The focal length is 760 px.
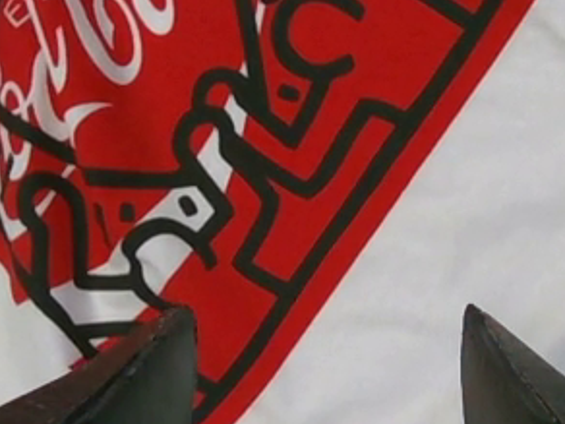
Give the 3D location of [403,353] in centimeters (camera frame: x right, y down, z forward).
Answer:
(4.9, 5.7, 30.3)

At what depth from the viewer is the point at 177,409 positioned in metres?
0.135

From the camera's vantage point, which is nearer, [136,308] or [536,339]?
[536,339]

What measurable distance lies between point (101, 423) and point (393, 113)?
0.232 meters

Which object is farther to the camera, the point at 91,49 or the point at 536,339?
the point at 91,49

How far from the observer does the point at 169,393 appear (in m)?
0.130

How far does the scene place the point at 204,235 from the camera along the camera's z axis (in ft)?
1.047

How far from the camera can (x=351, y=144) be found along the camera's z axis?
311mm

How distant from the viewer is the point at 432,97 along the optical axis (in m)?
0.306

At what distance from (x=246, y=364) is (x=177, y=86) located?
0.391 feet

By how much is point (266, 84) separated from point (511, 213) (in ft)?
0.372

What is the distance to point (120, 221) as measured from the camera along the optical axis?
0.322m

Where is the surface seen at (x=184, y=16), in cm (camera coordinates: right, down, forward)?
(-4.0, -8.2, 32.6)

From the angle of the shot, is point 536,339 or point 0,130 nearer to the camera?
point 536,339

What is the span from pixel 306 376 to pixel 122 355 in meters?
0.199

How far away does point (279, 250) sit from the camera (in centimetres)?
31.4

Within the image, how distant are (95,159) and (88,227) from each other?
29 millimetres

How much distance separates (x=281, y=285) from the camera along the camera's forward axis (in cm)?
31.3

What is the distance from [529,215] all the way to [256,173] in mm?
112

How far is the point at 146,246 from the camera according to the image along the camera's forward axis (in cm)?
32.2

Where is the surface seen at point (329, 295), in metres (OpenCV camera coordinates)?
(0.020, 0.034, 0.310)
